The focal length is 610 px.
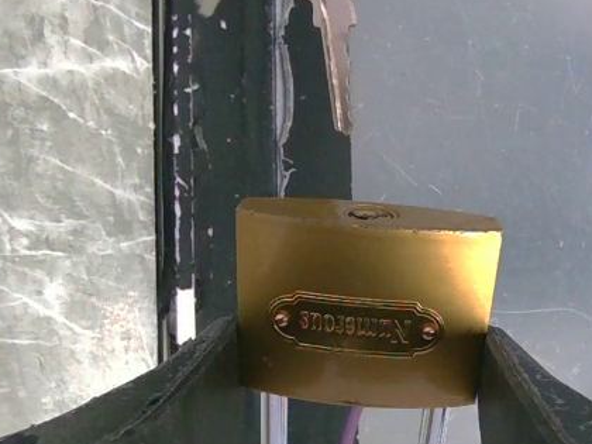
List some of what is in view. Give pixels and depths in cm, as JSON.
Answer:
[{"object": "keyhole", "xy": [371, 213], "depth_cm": 13.3}]

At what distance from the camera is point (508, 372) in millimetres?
104

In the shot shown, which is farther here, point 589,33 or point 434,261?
point 589,33

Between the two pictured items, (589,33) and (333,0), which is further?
(589,33)

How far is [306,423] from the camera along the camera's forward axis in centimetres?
37.2

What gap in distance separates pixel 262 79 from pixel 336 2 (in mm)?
247

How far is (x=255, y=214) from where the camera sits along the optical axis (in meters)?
0.130

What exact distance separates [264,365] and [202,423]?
0.036m

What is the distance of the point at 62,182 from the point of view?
31.6cm

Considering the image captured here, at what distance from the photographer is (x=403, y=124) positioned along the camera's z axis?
430 mm

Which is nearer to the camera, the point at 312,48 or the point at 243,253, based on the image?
the point at 243,253

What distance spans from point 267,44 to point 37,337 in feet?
0.674

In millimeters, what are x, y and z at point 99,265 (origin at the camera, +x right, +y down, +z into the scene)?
(-96, 23, 322)

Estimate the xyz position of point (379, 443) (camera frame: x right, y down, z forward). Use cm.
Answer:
(5.7, 15.1, 40.2)

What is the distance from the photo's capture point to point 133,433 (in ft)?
0.272

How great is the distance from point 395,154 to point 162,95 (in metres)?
0.162

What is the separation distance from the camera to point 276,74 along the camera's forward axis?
379mm

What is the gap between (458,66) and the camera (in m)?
0.464
